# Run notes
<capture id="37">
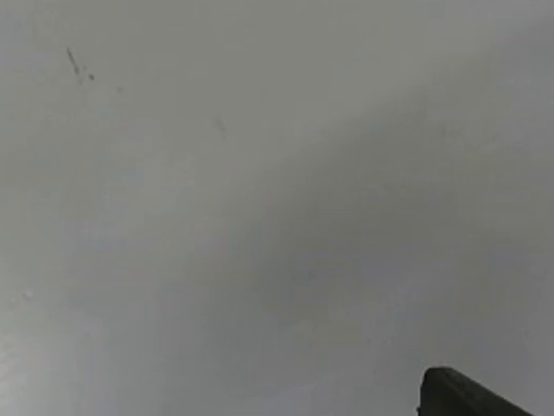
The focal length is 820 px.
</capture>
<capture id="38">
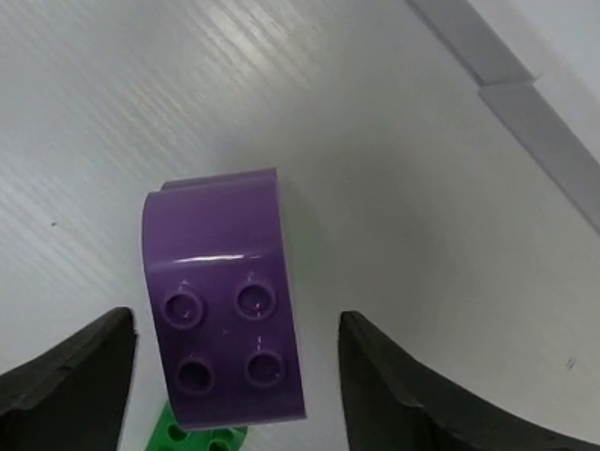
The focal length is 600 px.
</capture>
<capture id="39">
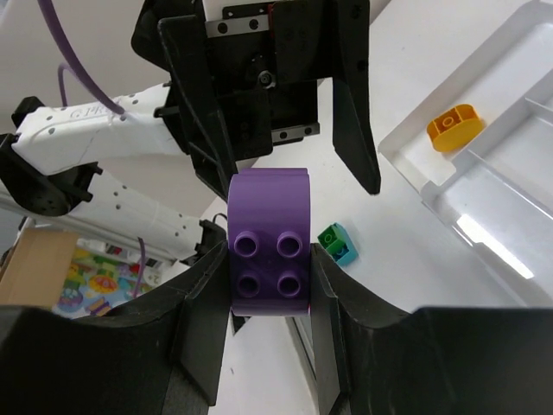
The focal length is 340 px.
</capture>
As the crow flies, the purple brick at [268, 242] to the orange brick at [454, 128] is 39 cm.
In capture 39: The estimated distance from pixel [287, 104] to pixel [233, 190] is 14 cm.
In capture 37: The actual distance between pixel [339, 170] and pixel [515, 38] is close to 9 cm.
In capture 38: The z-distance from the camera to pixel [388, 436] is 9 cm.
